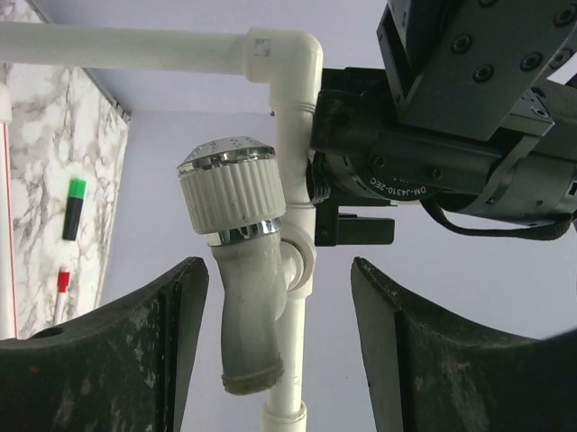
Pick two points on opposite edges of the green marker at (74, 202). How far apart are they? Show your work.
Real span ~ 10.4 cm
Edges: (69, 239), (78, 179)
Apparent span = sqrt((78 - 69)**2 + (239 - 179)**2) = 61 px
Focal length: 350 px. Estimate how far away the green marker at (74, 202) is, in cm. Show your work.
Depth = focal length * real span / apparent span = 350 * 10.4 / 61 = 59.7 cm
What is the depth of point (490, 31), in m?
0.103
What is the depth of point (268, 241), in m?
0.131
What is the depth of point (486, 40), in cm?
10.5
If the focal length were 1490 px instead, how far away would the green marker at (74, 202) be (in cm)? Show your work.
Depth = focal length * real span / apparent span = 1490 * 10.4 / 61 = 254.0 cm
